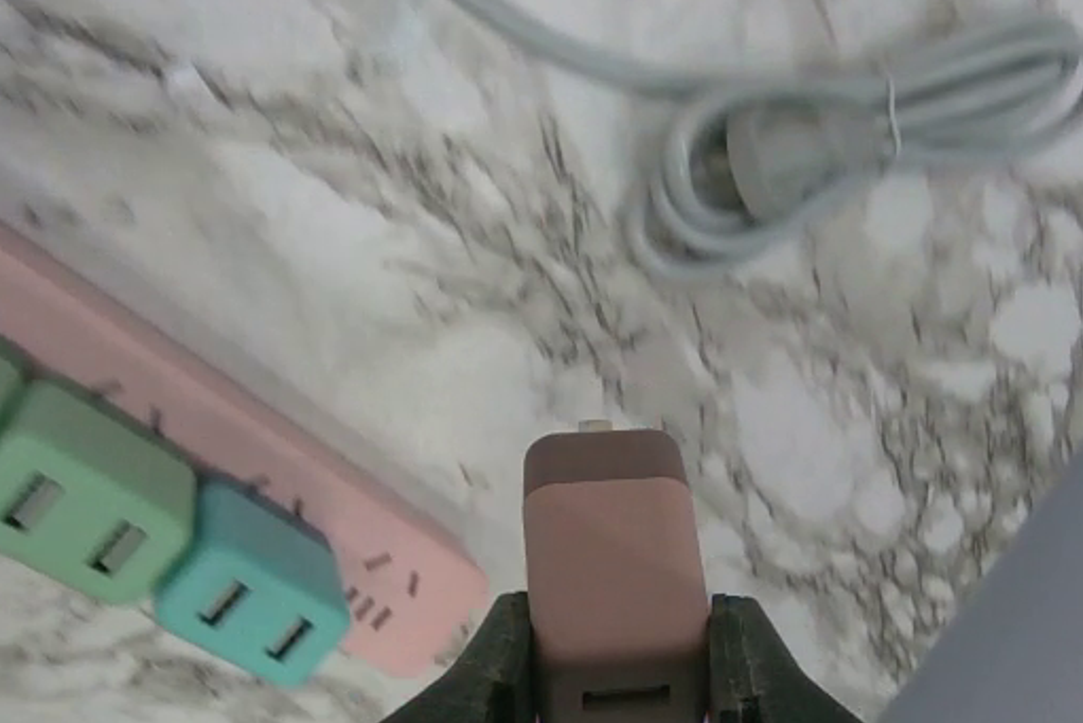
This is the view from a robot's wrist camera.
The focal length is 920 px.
Operator: If the brown plug seen at (617, 601) started tipping sideways toward the teal plug seen at (251, 601), which side of the brown plug seen at (617, 601), left or right as the camera sees it, would need a brace?
Robot: left
Operator: Suppose the brown plug seen at (617, 601) and the teal plug seen at (251, 601) traded spots. Would the brown plug seen at (617, 601) then be nearer the camera than the teal plug seen at (251, 601)?
Robot: no
Operator: Which side of the brown plug seen at (617, 601), right or left from the camera's view, is nearer to the teal plug seen at (251, 601) for a hand to reach in?
Robot: left
Operator: If I tell someone to run a cable straight from the camera to one object, which needs less cable, the brown plug seen at (617, 601) or the teal plug seen at (251, 601)?
Robot: the brown plug
